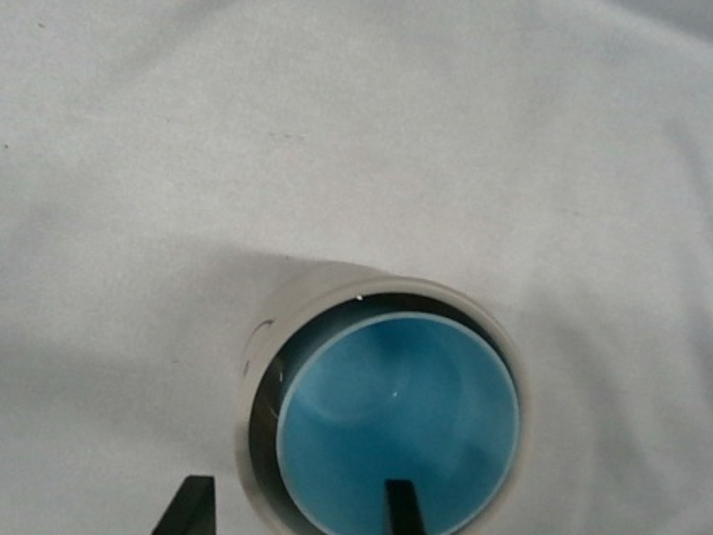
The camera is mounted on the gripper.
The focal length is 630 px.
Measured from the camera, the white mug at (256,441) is 0.180 m away.
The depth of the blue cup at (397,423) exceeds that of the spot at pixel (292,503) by 0.059 m.
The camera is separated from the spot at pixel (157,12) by 0.236 m.
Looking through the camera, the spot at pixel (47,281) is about 0.236 m away.
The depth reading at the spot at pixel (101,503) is 0.247 m.
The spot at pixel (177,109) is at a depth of 0.240 m.
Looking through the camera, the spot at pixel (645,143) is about 0.282 m away.
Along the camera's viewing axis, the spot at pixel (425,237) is 0.265 m out.
